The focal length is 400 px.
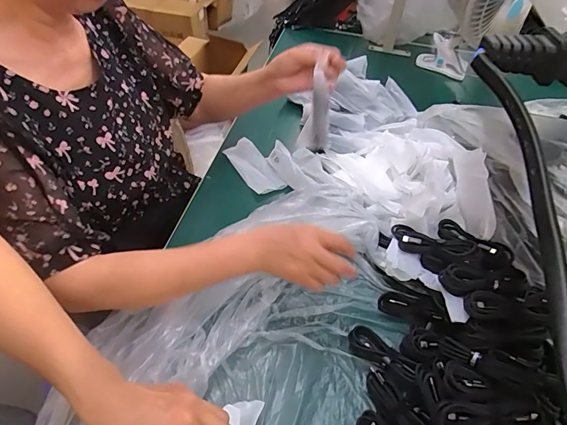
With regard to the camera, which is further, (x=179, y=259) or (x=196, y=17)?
(x=196, y=17)

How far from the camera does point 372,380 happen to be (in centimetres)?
48.4

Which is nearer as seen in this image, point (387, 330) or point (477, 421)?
point (477, 421)

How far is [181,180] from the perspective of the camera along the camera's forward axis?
0.78 metres

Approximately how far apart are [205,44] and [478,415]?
185.3 cm

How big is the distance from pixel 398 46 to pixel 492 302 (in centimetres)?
79.4

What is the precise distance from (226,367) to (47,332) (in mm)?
238

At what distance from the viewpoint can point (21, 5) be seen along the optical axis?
42.5 cm

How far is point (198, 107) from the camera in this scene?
74.3 centimetres

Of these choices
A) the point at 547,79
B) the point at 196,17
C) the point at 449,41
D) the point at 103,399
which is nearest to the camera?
the point at 547,79

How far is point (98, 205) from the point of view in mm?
565

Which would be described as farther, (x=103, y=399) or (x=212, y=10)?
(x=212, y=10)

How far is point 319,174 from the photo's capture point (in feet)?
2.35

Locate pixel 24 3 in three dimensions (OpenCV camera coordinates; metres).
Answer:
(-0.275, -0.222, 0.423)

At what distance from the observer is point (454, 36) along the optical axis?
3.138 ft

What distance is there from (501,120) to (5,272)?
0.61m

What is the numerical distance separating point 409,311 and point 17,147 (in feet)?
1.70

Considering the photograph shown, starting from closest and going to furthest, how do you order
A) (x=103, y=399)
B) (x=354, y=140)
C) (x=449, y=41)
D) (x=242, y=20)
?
(x=103, y=399) < (x=354, y=140) < (x=449, y=41) < (x=242, y=20)

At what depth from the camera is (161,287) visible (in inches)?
18.50

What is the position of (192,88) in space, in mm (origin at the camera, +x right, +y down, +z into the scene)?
(-161, -217, 700)

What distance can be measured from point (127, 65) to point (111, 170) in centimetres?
17.5

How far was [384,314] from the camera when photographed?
1.833 ft

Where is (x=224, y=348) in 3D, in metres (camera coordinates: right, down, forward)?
(-0.071, 0.165, 0.486)
